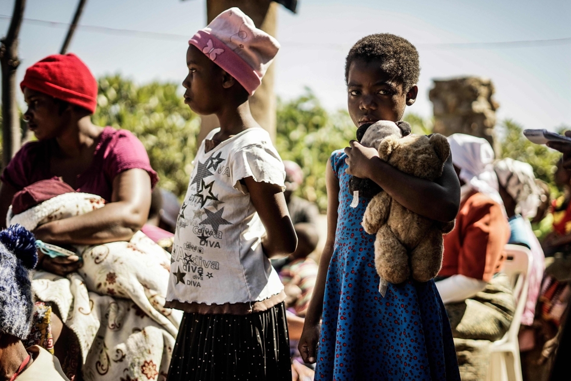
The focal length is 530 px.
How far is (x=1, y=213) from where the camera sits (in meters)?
2.95

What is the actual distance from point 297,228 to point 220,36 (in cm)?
252

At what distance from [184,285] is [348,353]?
0.74 m

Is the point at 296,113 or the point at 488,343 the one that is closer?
the point at 488,343

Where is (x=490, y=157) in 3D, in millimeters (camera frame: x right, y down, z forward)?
(1529, -246, 3958)

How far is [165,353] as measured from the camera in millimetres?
2550

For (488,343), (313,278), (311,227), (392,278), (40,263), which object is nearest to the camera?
(392,278)

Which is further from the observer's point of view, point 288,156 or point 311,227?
point 288,156

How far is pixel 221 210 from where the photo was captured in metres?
2.13

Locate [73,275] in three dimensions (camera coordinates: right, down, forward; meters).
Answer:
(-1.02, 0.41, 2.56)

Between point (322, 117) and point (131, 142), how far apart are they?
10.4 metres

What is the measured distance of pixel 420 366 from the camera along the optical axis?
1.70 metres

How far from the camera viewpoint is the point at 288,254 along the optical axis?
7.42ft

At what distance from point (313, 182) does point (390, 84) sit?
9352 millimetres

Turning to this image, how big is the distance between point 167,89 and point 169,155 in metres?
2.08

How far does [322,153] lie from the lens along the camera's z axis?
12.3m

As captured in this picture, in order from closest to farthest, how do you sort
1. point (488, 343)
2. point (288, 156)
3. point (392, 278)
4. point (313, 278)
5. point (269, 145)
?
point (392, 278), point (269, 145), point (488, 343), point (313, 278), point (288, 156)

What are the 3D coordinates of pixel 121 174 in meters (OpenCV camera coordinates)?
(-0.86, -0.08, 2.78)

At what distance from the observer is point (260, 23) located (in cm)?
405

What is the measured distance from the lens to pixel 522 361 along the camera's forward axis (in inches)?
222

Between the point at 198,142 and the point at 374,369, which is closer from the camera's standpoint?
the point at 374,369

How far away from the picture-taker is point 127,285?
99.0 inches

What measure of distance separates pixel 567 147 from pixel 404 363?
893mm
